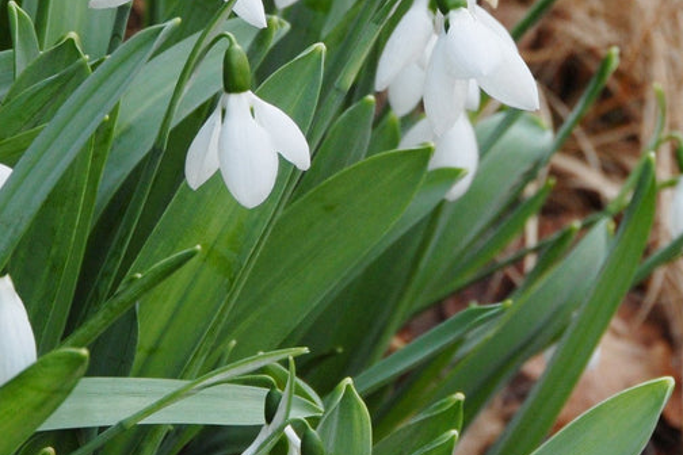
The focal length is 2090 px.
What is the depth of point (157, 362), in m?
0.478
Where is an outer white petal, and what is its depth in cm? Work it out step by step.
Location: (245, 153)
Edges: (235, 94), (255, 206)
Apparent size = sqrt((255 - 235)^2 + (206 - 94)^2) = 114 px
Real size: about 2.3 cm
Distance = focal length * real size / apparent size = 2090 * 2.3 / 114 = 42.2 cm
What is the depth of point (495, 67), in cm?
42.9
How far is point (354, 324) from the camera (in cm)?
55.3
